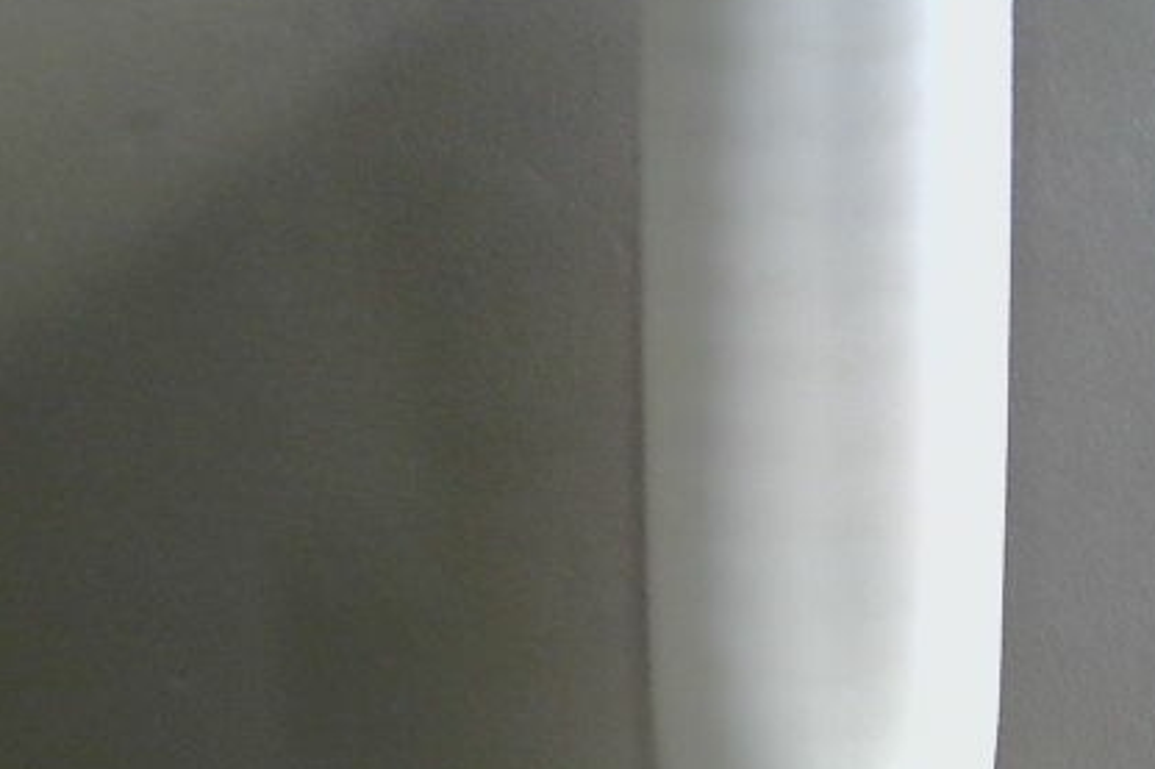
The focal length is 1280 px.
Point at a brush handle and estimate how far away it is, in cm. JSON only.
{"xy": [823, 6], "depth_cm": 10.3}
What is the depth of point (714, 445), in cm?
10.5
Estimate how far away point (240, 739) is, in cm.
21.3
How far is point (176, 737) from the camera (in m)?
0.213
